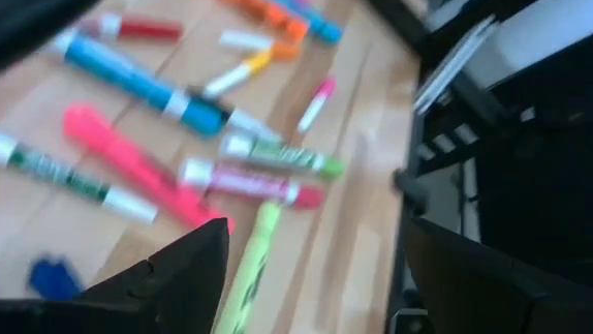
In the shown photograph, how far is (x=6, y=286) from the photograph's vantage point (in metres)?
0.156

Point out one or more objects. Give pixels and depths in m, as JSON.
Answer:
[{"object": "yellow-green marker", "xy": [249, 278], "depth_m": 0.217}]

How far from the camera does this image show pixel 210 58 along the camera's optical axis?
0.922 feet

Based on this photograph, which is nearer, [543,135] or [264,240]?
[264,240]

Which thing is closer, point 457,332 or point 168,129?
point 457,332

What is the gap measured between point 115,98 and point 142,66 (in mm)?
35

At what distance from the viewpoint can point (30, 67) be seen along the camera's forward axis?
19.5 centimetres

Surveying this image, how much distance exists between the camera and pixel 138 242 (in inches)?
7.83

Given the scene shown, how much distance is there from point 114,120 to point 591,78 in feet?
9.007

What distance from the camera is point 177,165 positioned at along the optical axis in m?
0.231

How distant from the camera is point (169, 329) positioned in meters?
0.063

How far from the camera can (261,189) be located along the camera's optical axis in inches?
9.84

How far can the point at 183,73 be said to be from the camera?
0.260 m

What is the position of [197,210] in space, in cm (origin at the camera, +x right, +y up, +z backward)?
(-6.4, -2.8, -21.3)

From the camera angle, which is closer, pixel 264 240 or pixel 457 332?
pixel 457 332

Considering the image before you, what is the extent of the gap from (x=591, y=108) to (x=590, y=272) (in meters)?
1.562

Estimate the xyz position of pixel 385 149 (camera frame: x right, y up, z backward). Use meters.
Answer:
(0.105, 0.021, -0.397)

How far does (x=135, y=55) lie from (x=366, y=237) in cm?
25.1
